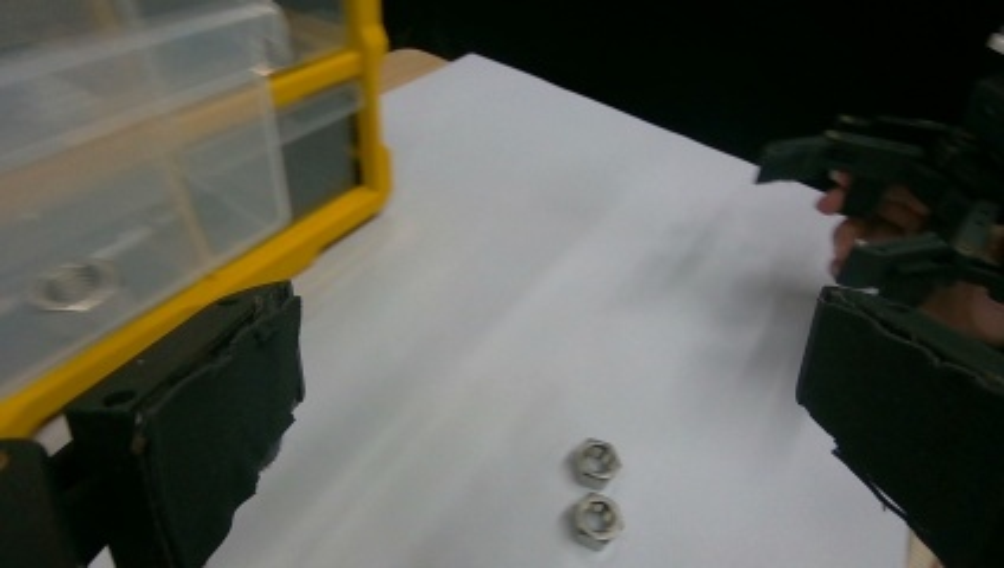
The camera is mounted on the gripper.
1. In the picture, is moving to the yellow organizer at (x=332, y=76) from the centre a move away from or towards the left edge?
towards
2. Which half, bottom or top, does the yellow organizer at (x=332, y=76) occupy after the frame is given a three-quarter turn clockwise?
bottom
